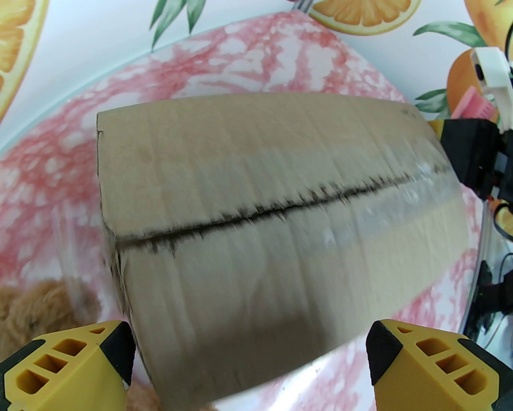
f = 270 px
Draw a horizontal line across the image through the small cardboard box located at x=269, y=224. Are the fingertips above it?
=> No.
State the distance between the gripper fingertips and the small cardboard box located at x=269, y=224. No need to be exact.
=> 2 inches.
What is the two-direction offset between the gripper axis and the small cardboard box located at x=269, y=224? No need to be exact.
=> Right: 1 inch, up: 1 inch.
